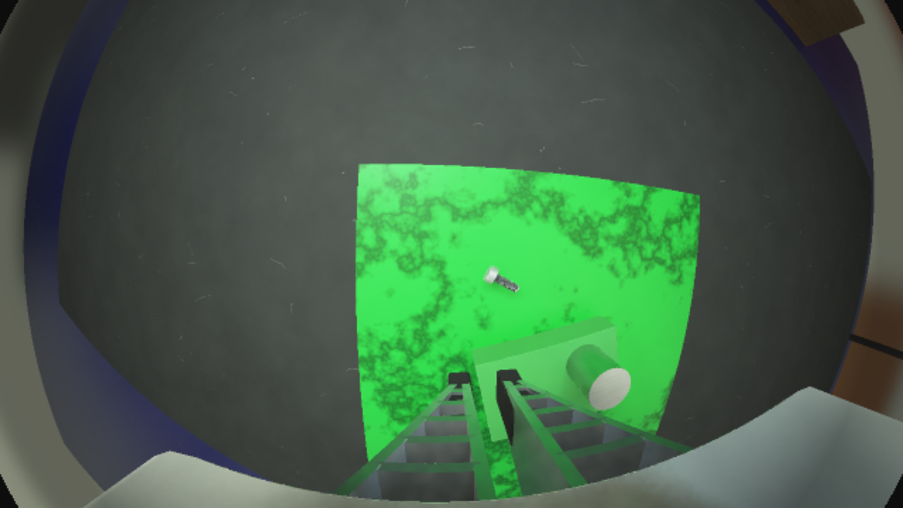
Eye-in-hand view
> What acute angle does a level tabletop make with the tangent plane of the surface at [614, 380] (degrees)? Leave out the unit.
0
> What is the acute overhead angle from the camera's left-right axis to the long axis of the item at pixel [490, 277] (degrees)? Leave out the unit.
29
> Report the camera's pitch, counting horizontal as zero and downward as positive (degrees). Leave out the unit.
84
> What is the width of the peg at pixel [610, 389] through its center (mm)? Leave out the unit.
37
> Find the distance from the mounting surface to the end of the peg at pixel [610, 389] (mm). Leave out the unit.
50
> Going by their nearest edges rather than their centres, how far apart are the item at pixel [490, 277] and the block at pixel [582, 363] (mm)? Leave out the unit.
46
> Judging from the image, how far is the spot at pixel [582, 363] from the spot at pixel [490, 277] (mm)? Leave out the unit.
104
